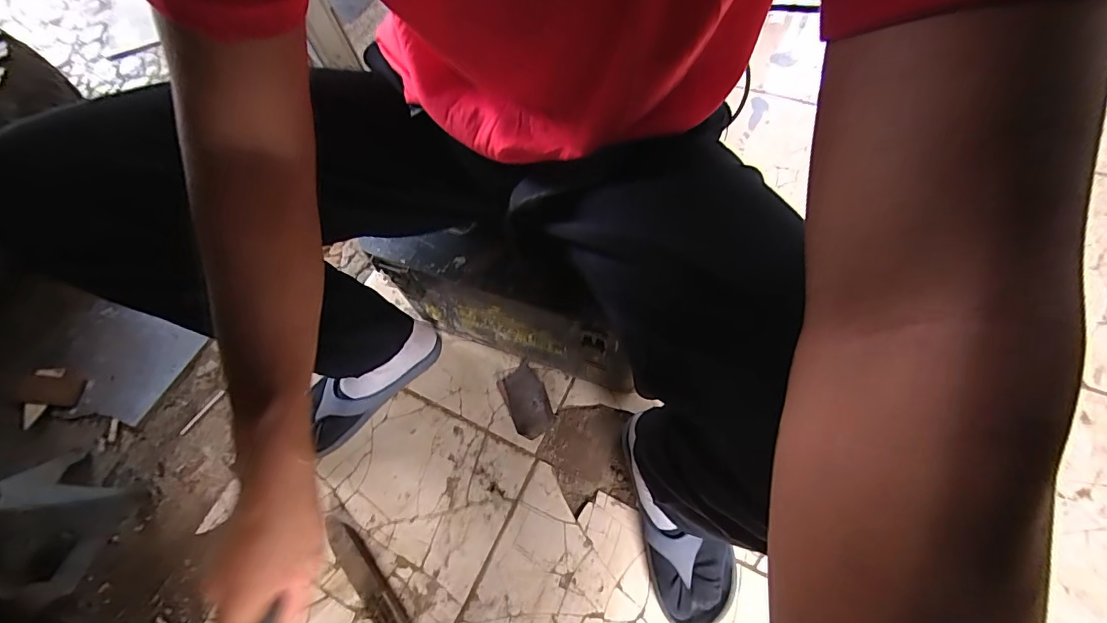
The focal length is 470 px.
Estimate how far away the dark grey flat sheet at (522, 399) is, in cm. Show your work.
Edge pixels: (514, 368), (540, 436)
True size ≈ 10.7 cm
Apparent size = √((540 - 514)² + (436 - 368)²) = 73 px
Depth = focal length · true size / apparent size = 470 · 10.7 / 73 = 68.9 cm
